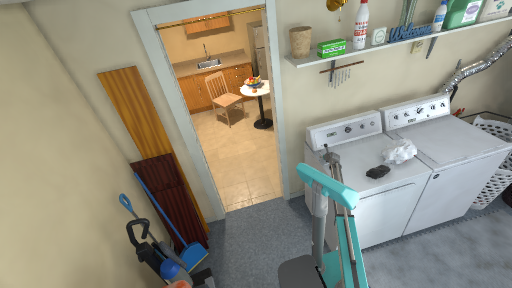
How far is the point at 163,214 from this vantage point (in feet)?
6.51

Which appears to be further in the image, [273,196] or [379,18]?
[273,196]

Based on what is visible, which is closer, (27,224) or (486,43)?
(27,224)

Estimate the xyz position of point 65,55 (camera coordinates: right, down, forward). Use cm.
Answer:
(-116.9, -54.3, 136.1)

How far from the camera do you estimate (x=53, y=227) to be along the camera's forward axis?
102.7 cm

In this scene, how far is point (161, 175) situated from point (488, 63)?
124.31 inches

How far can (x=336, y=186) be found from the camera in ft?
2.27

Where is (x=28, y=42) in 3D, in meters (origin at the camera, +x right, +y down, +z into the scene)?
(-1.194, -0.533, 1.164)

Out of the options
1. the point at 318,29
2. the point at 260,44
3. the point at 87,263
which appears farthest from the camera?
the point at 260,44

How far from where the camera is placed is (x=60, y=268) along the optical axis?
3.307ft

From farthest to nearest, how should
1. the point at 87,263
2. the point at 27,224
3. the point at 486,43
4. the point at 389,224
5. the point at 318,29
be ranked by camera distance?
1. the point at 486,43
2. the point at 389,224
3. the point at 318,29
4. the point at 87,263
5. the point at 27,224

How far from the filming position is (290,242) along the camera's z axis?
2.25m

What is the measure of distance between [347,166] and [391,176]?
30.0cm

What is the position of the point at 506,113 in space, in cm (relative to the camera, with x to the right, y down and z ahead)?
(310.9, -37.9, 275.2)

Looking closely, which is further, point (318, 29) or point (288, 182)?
point (288, 182)

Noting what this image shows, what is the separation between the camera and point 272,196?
274.5cm

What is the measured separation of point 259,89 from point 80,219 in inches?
113.49

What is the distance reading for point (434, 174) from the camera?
162.8 centimetres

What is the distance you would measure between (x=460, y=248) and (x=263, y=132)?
277.9 cm

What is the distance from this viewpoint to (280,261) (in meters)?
2.12

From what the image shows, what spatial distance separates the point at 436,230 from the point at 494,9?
1.89m

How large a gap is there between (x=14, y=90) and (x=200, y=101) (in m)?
3.62

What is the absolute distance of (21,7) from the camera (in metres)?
1.18
